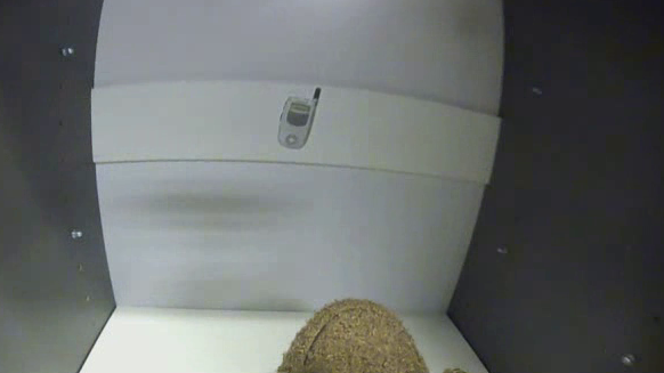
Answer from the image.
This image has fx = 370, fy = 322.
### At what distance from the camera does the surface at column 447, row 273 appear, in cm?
Close to 35 centimeters.

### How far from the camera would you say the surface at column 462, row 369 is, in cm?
Depth: 27 centimeters.

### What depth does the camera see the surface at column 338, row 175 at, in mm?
Approximately 302 millimeters.

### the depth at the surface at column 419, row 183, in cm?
The surface at column 419, row 183 sits about 32 centimeters away.

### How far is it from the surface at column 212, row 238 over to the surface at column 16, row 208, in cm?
That's roughly 17 centimeters.

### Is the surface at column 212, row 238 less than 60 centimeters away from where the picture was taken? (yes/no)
yes

